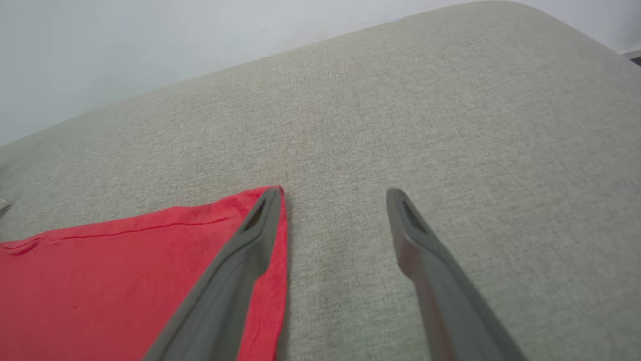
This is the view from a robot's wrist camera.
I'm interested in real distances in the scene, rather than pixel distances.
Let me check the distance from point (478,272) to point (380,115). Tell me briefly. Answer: Somewhere around 132mm.
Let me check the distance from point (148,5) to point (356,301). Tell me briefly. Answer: Somewhere around 546mm.
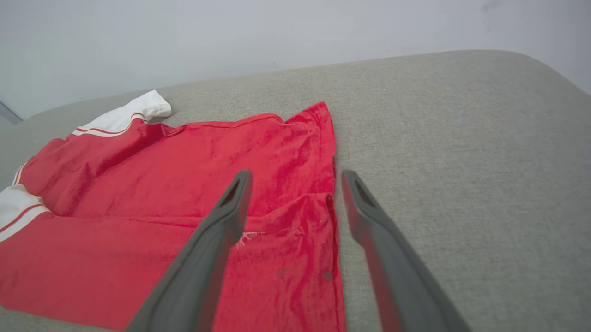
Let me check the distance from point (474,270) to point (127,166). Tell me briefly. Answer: Somewhere around 354mm.
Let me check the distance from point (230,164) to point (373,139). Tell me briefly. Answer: Somewhere around 155mm.
